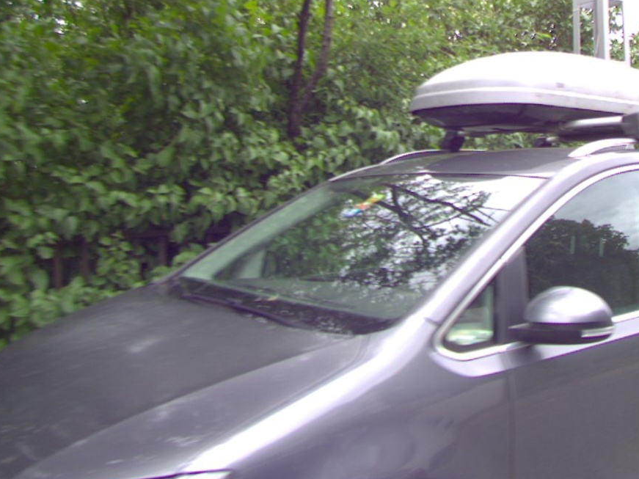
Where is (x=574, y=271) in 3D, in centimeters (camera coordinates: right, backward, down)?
(146, -403, 18)

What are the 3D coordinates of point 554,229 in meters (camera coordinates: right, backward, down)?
(0.81, -2.44, -0.03)

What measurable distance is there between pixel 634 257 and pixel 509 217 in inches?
30.4

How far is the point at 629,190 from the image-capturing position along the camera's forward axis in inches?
109

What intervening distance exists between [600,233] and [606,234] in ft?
0.20

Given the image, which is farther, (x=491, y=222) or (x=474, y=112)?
(x=474, y=112)

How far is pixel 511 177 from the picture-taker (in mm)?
3018

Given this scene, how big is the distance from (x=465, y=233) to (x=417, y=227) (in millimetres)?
1562

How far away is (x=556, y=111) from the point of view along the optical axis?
3124 millimetres

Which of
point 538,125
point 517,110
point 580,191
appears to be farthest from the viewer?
point 538,125

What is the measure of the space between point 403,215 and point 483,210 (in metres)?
1.62

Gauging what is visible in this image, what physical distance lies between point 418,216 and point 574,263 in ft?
3.36

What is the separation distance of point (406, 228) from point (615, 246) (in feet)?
4.39

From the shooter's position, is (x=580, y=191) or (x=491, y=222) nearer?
(x=491, y=222)

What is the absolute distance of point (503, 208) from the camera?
2.30m

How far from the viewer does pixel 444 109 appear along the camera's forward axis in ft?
10.5

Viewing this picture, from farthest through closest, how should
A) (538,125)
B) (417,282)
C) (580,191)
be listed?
(417,282)
(538,125)
(580,191)

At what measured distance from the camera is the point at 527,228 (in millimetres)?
2128

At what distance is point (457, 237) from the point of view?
7.41 ft

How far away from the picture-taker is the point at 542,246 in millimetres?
2766

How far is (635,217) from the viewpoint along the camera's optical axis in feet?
8.84

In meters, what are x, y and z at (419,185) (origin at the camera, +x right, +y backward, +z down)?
(0.40, -2.82, -0.20)

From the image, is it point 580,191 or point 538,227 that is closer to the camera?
point 538,227
